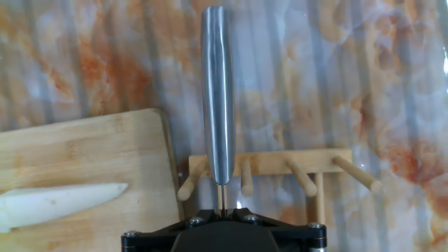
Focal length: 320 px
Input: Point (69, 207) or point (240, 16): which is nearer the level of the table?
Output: Point (240, 16)
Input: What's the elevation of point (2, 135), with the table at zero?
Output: 1.7 cm
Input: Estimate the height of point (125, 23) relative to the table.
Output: 0.0 cm
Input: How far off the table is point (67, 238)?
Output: 1.9 cm
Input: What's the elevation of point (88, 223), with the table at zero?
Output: 1.9 cm
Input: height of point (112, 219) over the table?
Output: 1.9 cm
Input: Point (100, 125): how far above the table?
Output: 1.7 cm
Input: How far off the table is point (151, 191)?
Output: 1.9 cm
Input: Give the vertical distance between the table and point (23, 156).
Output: 1.8 cm
